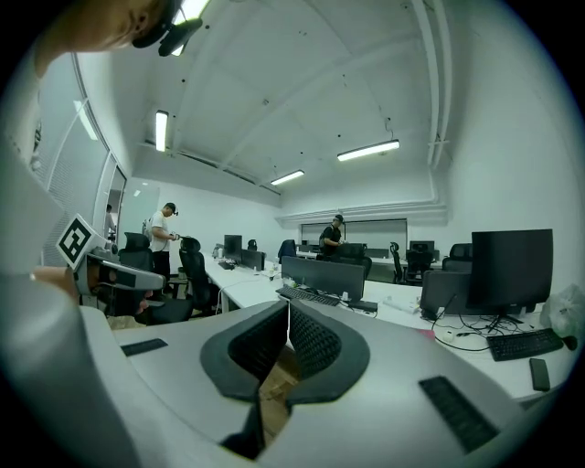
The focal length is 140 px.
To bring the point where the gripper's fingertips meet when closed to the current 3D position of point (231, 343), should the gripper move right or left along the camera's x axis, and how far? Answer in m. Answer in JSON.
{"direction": "left", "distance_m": 0.019}

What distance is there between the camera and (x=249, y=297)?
89.9cm

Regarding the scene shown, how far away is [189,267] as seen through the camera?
51.70 inches

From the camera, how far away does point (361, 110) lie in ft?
5.986

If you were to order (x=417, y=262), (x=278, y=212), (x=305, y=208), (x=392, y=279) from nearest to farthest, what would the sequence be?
(x=417, y=262), (x=392, y=279), (x=305, y=208), (x=278, y=212)

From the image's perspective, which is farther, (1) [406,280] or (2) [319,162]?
(2) [319,162]

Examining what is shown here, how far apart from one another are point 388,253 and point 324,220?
2.292 m

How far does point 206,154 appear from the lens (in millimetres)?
3381

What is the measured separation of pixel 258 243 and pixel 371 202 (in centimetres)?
377.6

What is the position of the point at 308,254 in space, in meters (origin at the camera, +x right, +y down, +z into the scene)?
(0.574, 0.741, 4.382)

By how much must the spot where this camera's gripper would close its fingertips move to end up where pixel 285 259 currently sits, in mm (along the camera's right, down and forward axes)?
(-43, 222, 1251)

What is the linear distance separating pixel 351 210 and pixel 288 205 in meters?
2.751

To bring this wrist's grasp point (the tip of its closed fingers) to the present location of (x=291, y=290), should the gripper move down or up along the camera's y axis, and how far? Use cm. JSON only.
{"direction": "down", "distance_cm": 38.2}

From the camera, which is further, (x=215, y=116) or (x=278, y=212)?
(x=278, y=212)

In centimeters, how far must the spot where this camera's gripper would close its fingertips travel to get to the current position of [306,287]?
110.4

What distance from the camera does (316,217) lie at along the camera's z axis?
14.803ft

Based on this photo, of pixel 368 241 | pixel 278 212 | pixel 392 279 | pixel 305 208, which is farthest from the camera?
pixel 278 212

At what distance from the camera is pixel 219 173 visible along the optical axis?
13.076 ft

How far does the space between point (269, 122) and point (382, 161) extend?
9.707ft

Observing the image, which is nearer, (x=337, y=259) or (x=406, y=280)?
(x=337, y=259)

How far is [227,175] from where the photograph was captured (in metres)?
4.172

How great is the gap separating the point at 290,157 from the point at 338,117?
1744 millimetres

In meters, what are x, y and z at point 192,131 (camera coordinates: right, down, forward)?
(-2.333, -2.390, 2.436)

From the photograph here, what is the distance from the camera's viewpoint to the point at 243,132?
2.687 metres

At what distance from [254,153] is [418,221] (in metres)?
4.605

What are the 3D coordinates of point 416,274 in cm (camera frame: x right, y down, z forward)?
(233.8, 80.3, 198.5)

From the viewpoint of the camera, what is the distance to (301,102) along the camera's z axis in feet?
6.192
